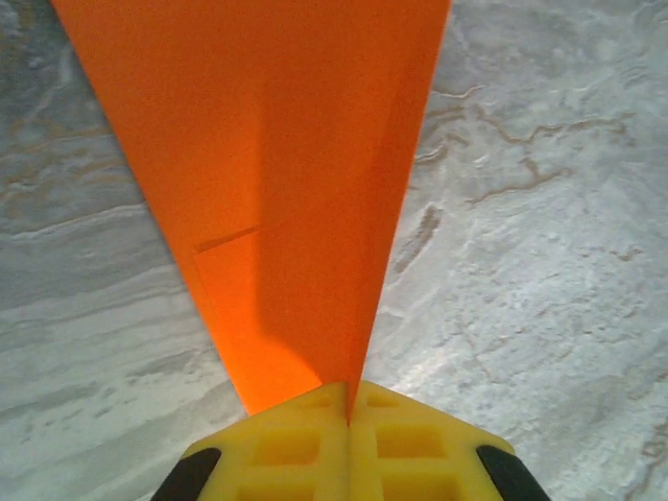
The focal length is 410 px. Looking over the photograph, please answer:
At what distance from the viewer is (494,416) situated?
0.12m

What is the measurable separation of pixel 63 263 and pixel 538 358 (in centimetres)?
13.6

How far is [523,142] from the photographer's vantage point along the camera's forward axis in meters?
0.14

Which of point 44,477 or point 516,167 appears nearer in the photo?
point 44,477

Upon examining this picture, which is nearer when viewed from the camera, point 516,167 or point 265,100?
point 265,100

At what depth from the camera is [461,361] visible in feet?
0.40

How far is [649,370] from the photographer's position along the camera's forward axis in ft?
0.49

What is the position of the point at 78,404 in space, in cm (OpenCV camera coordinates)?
(-5.6, 3.3, 8.7)

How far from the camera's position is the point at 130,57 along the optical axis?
0.10 meters

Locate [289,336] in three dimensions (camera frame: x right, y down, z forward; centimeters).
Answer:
(-1.2, 2.2, 10.3)

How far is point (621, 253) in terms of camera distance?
0.15 meters

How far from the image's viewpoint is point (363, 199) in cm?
11.5

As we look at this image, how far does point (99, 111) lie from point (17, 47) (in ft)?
0.07

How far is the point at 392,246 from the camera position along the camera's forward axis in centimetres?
11.7

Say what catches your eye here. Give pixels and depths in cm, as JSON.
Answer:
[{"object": "paper plane", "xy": [282, 189], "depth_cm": 10.6}]

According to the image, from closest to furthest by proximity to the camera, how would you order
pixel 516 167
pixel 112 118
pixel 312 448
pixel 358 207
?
pixel 312 448
pixel 112 118
pixel 358 207
pixel 516 167

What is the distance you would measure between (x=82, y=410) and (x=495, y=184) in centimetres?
12.8

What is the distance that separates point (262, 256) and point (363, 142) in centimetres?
4.4
